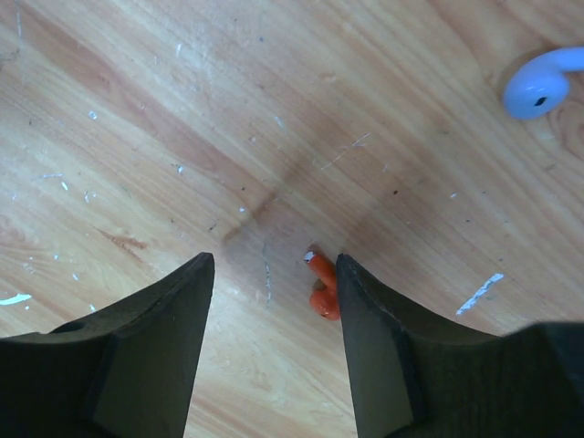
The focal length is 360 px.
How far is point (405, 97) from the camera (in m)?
0.12
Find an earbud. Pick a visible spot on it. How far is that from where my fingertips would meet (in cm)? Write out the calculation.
Where the fingertips would meet: pixel (273, 263), depth ≈ 14.9 cm
Earbud: pixel (538, 87), depth ≈ 9.9 cm
Forward = object depth − fingertip depth = 9.9 − 14.9 = -5.0 cm
Right of the fingertips ≈ 7.7 cm
Down from the fingertips ≈ -5.6 cm
Total distance = √(forward² + right² + down²) = √((-5.0)² + 7.7² + (-5.6)²) = 10.8 cm
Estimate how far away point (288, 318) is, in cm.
17.3
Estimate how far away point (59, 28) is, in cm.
12.5
